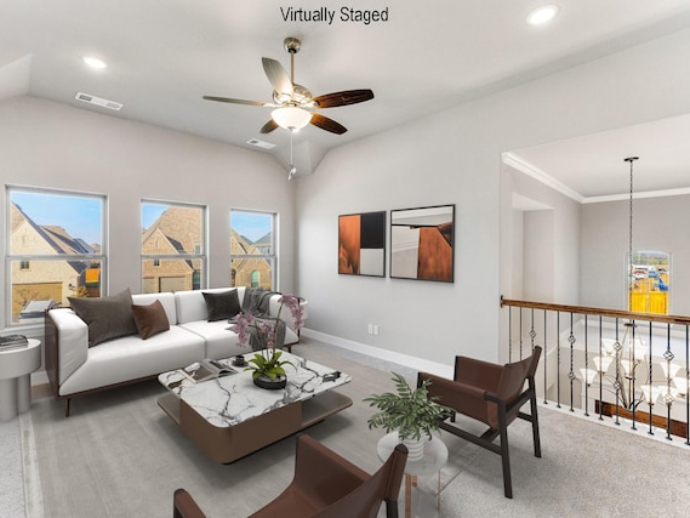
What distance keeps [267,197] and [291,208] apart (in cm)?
52

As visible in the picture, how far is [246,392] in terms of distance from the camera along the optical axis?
242 cm

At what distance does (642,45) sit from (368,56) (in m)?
2.14

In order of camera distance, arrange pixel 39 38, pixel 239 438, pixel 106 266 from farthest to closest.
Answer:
1. pixel 106 266
2. pixel 39 38
3. pixel 239 438

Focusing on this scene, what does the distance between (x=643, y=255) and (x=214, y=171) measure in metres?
7.80

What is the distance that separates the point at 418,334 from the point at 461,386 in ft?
6.65

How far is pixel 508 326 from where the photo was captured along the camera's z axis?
3.57 meters

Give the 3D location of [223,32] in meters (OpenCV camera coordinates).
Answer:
(-0.93, -1.72, 2.46)

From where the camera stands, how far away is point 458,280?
149 inches

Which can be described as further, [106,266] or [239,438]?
[106,266]

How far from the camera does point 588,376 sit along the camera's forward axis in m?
3.77

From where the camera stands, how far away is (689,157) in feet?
13.3

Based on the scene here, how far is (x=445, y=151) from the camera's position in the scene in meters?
3.88

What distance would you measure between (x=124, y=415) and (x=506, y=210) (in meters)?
4.17

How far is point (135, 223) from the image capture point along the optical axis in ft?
13.6

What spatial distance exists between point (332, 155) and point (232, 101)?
2985 millimetres

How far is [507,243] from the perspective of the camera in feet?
11.8

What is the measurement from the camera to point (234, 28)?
7.94 feet

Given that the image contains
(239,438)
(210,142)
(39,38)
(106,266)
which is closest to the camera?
(239,438)

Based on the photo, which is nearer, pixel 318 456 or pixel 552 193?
pixel 318 456

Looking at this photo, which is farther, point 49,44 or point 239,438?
point 49,44

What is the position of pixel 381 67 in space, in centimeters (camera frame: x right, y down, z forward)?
(32, -171, 293)

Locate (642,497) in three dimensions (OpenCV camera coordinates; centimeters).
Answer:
(175, 141, 199)
